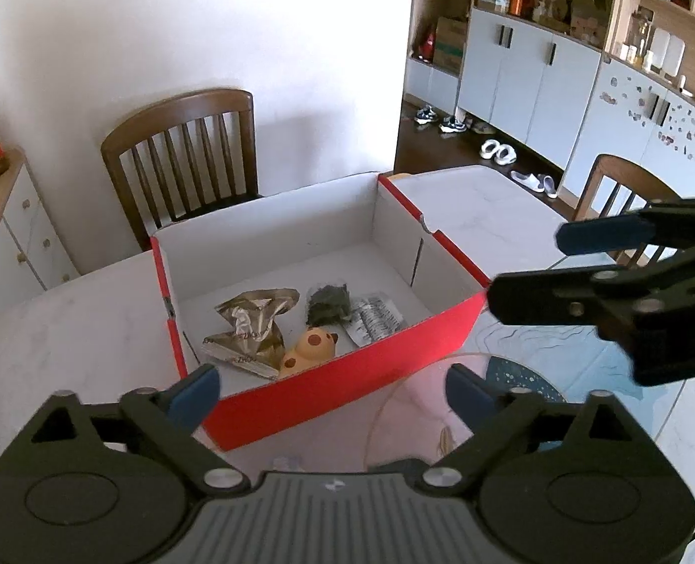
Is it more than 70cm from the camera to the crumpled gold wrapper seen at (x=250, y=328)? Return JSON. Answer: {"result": false}
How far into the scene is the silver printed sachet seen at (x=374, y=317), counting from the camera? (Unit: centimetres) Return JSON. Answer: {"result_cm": 41.0}
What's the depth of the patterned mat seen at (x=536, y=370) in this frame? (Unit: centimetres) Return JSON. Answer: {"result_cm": 39.0}
